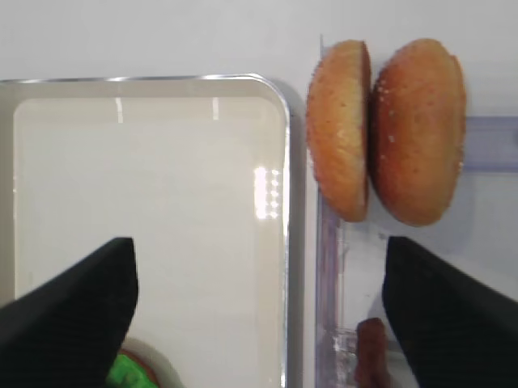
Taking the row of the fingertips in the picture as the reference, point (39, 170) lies above it.
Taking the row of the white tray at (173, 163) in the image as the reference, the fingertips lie below it.
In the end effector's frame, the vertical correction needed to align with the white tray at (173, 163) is 3 cm down.
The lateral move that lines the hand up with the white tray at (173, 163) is 6 cm to the left.
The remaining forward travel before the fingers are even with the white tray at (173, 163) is 18 cm.
